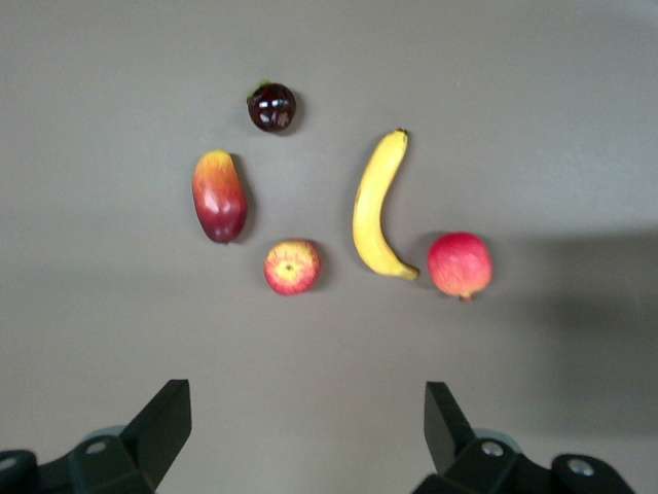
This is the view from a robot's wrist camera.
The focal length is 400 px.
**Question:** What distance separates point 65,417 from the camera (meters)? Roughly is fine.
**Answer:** 0.64 m, roughly.

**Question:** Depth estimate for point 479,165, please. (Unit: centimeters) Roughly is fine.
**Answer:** 51 cm.

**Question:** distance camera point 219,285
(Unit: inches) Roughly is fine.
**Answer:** The depth is 23 in.

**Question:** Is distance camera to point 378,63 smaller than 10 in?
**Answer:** No.

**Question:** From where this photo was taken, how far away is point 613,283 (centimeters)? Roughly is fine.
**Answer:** Its depth is about 51 cm.

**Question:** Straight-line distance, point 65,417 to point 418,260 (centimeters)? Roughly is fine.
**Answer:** It's about 62 cm.

